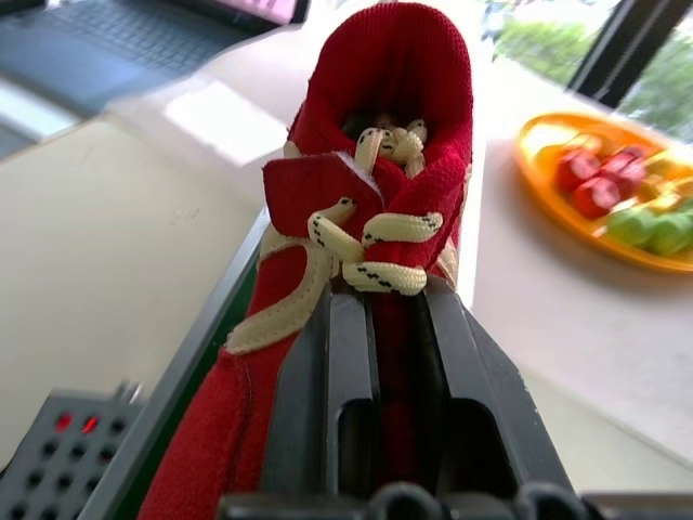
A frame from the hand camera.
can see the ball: N
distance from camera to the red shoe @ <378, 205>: 3.6 inches
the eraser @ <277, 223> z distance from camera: not in the image
